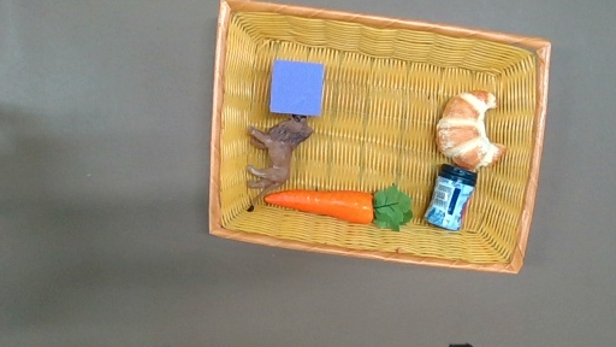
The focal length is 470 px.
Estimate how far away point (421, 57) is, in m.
0.583
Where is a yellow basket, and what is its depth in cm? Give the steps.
Pixel: (219, 122)
Edges: (212, 116), (540, 159)
Size in the image = √((540 - 212)² + (159 - 116)²) = 331 px
True size ≈ 39.3 cm
Distance = focal length · true size / size in the image = 470 · 39.3 / 331 = 55.8 cm
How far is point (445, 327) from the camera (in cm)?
63.5
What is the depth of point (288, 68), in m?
0.535
